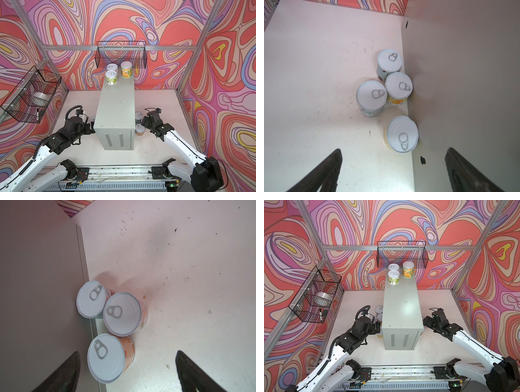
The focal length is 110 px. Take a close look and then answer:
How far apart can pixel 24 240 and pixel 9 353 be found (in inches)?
6.55

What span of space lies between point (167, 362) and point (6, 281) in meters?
0.282

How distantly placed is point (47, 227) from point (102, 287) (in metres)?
0.179

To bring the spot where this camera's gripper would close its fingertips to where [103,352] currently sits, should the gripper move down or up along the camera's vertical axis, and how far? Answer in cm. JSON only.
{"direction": "down", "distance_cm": 4.4}

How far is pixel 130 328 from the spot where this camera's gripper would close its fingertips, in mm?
93

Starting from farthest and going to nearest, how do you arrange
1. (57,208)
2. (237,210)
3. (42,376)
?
(57,208)
(237,210)
(42,376)

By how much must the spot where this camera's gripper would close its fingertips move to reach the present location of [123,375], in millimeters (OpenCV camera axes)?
(-8, 110, 138)

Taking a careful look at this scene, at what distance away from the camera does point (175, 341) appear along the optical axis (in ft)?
0.695

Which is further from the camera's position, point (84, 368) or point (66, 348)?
point (84, 368)

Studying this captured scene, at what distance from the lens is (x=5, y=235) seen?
0.506 feet

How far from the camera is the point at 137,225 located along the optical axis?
0.299 meters

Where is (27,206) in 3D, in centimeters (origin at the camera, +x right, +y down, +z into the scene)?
(-19.5, -16.3, 20.5)

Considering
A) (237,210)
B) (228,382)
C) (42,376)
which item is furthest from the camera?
(237,210)

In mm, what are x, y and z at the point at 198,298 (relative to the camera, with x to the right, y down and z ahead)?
(138, 4, 214)

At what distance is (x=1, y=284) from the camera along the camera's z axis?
0.132 m

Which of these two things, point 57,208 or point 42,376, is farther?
point 57,208

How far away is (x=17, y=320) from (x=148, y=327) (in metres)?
0.214

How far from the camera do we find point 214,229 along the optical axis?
230mm

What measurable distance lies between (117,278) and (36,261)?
16.6cm

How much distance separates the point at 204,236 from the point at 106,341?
0.287 meters

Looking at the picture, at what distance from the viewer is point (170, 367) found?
0.676 feet

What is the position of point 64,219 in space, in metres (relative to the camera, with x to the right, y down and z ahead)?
(-0.185, -0.210, 0.309)

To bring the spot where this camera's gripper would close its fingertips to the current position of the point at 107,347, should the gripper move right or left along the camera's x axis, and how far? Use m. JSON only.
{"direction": "left", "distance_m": 0.034}

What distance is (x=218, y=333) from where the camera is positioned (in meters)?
0.193

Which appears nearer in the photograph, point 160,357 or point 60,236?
point 160,357

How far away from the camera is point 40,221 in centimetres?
22.2

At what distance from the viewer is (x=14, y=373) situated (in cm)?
11.9
